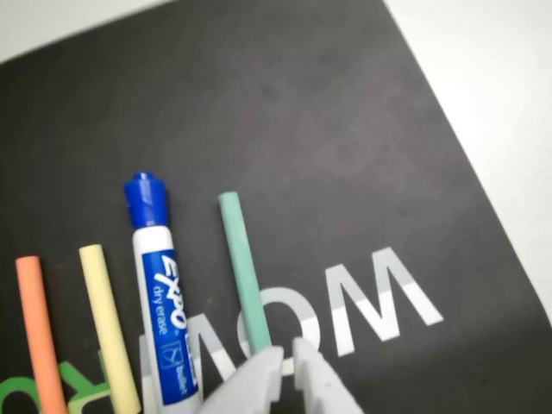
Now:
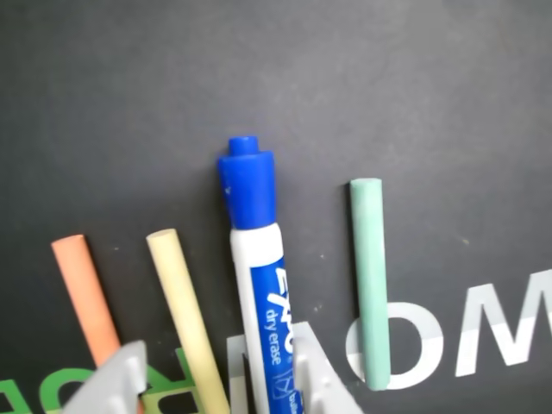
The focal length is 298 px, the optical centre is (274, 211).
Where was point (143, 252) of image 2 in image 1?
[79, 266]
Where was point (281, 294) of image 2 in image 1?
[167, 276]
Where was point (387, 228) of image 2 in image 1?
[254, 229]
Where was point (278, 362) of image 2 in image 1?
[164, 332]
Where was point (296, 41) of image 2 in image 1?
[179, 121]
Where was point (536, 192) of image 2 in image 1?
[353, 191]
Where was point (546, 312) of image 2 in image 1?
[399, 286]
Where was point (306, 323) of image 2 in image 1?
[203, 314]
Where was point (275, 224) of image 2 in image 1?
[164, 226]
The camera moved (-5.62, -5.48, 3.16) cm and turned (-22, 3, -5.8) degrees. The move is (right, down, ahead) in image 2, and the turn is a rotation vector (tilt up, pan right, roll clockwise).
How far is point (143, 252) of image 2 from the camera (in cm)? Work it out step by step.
In image 1: (79, 266)
Lens distortion: small
Corrected for the turn = (79, 266) rotated by (22, -3, 5.8) degrees = (53, 128)
Disparity in y = 128 - 252 = -124 px
Pixels from centre = 128 - 211 = -83 px
Depth = (focal length × move down - pixels from centre × move ahead) / disparity = (298 × (-5.48) - (-83) × 3.16) / (-124) = (-1633.04 - (-262.28)) / (-124) = -1370.76 / (-124) = 11.1 cm
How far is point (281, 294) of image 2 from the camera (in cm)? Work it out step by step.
In image 1: (167, 276)
Lens distortion: small
Corrected for the turn = (167, 276) rotated by (22, -3, 5.8) degrees = (149, 148)
Disparity in y = 148 - 294 = -146 px
Pixels from centre = 148 - 211 = -63 px
Depth = (focal length × move down - pixels from centre × move ahead) / disparity = (298 × (-5.48) - (-63) × 3.16) / (-146) = (-1633.04 - (-199.08)) / (-146) = -1433.96 / (-146) = 9.8 cm
